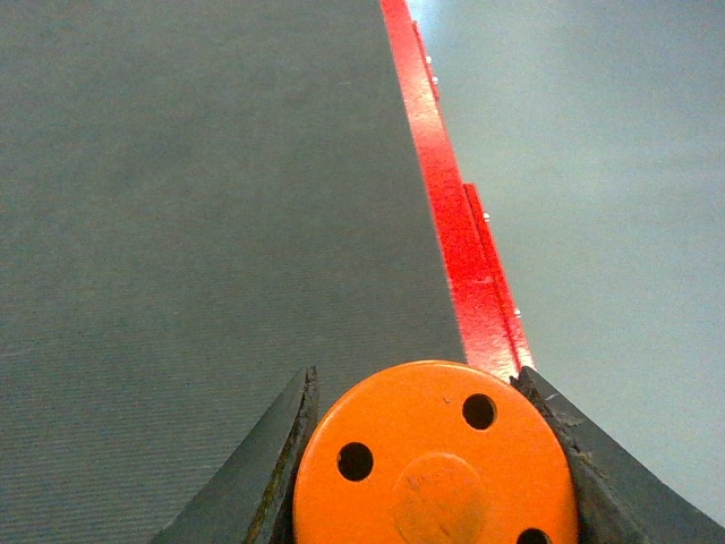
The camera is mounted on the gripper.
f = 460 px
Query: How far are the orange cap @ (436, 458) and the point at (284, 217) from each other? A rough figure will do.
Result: It comes to 29 cm.
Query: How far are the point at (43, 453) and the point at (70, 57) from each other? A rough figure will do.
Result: It comes to 44 cm.
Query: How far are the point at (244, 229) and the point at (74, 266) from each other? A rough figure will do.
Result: It comes to 12 cm.
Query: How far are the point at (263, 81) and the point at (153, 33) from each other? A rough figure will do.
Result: It comes to 17 cm.
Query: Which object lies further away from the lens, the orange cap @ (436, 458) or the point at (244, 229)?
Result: My answer is the point at (244, 229).
